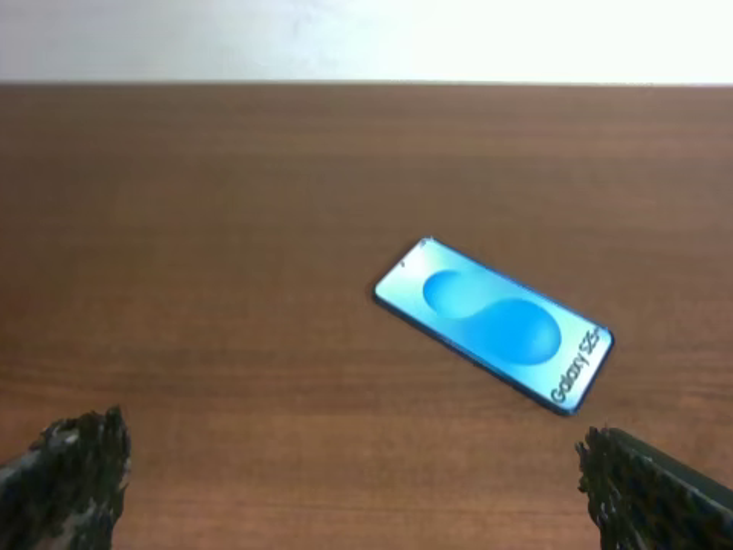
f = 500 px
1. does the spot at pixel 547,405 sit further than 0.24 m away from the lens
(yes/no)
yes
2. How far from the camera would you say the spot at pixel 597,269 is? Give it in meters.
0.392
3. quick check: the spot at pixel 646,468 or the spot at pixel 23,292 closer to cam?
spot at pixel 646,468
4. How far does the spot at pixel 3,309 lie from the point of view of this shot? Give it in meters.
0.366
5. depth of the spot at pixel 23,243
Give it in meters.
0.413
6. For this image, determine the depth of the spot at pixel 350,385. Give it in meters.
0.323
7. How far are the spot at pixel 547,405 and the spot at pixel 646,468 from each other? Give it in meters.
0.243
